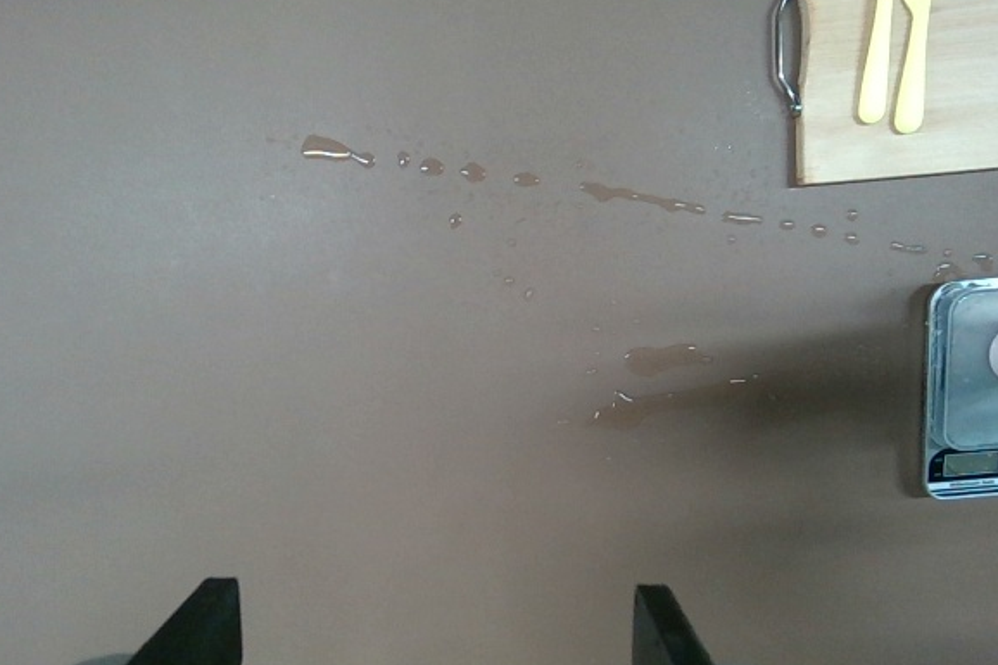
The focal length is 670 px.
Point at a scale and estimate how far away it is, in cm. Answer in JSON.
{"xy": [976, 399], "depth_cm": 58.4}
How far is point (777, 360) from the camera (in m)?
0.617
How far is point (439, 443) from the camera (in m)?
0.632
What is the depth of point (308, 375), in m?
0.620
